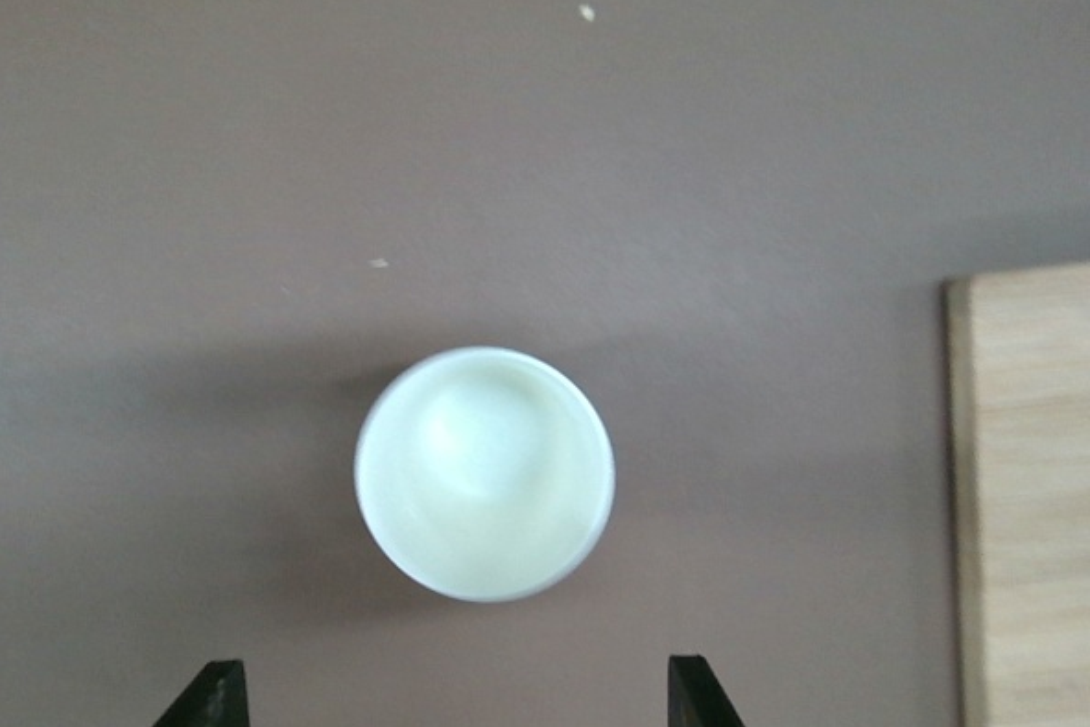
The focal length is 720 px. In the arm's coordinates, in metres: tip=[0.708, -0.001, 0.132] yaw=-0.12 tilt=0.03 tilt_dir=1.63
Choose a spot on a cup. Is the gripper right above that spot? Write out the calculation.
Cup: at (484, 475)
Going straight down, the gripper lands at: (467, 592)
Error right in the image ≈ 0.004 m
Error up in the image ≈ 0.026 m
Image right, in the arm's axes = (cos(yaw), sin(yaw)) = (cos(-0.12), sin(-0.12)) = (0.993, -0.120)
Image up, in the arm's axes = (-sin(yaw), cos(yaw)) = (0.120, 0.993)
Move = error right × image right + error up × image up = 0.004 × (0.993, -0.120) + 0.026 × (0.120, 0.993) = (0.007, 0.025) m
New position = tip + move = (0.708, -0.001) + (0.007, 0.025) = (0.715, 0.024) m
Length of the move = √(0.007² + 0.025²) = 0.026 m
Lined up (within 0.02 m)? 0.026 ≥ 0.02, so no
